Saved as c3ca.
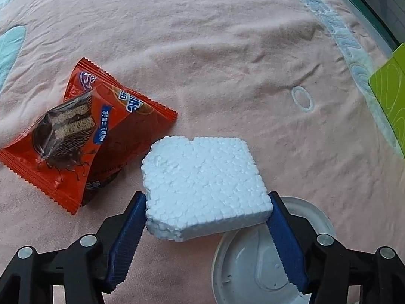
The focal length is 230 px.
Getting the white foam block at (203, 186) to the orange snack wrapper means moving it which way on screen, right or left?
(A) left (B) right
A
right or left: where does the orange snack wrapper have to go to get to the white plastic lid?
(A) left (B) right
B
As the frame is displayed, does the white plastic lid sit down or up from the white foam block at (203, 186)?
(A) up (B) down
B
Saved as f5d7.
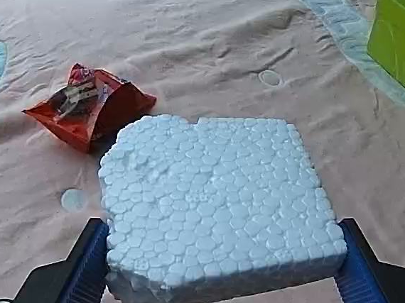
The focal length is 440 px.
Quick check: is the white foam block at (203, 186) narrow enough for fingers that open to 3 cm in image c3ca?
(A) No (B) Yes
A
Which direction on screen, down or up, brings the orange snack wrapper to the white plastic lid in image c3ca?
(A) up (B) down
B
